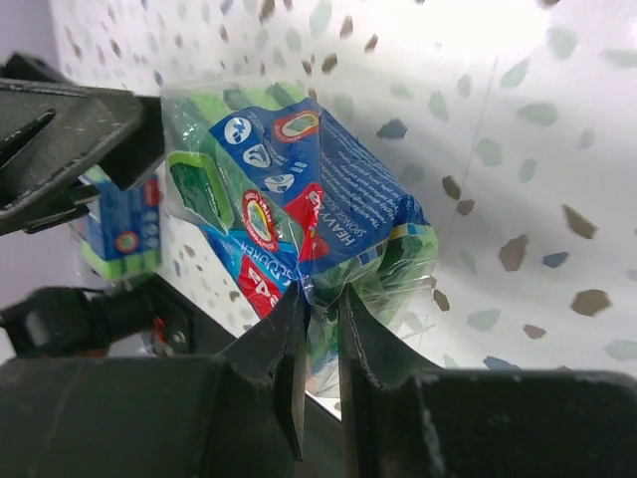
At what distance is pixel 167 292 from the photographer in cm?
47.5

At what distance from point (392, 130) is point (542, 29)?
0.278 ft

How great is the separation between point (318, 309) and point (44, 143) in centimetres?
13.5

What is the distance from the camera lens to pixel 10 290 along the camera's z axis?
2.087 ft

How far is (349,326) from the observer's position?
0.328ft

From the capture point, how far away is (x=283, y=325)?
100 mm

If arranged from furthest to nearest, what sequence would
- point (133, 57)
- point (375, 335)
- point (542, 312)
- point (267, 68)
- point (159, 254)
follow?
1. point (159, 254)
2. point (133, 57)
3. point (267, 68)
4. point (542, 312)
5. point (375, 335)

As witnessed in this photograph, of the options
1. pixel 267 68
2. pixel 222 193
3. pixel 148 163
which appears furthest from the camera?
pixel 267 68

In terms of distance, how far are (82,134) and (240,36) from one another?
0.553ft

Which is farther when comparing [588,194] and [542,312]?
[542,312]

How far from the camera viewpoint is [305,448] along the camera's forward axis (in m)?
0.358

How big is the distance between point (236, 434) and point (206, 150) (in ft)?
0.427

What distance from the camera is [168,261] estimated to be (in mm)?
460

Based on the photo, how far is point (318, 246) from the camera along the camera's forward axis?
0.133 m

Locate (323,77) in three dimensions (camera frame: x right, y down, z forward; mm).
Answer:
(-2, -106, 246)

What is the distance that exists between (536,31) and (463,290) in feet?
0.425

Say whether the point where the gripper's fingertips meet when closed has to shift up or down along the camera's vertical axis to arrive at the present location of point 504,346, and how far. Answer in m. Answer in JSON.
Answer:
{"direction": "down", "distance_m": 0.037}

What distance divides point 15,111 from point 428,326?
9.18 inches

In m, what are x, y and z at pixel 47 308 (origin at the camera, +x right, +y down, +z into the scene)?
(-0.293, 0.066, 0.406)

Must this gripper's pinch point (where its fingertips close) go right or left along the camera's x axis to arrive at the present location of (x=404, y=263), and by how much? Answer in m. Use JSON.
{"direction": "right", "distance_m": 0.031}

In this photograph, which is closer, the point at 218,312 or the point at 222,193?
the point at 222,193

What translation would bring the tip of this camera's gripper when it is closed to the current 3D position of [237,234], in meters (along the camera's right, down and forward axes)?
(-0.034, -0.022, 0.005)

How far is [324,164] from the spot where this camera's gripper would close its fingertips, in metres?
0.050

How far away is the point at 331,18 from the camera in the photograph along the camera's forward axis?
23.2 centimetres

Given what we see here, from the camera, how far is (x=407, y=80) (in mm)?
210

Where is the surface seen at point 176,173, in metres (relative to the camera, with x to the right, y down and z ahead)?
(-0.065, -0.031, 0.169)

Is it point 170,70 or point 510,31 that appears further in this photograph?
point 170,70
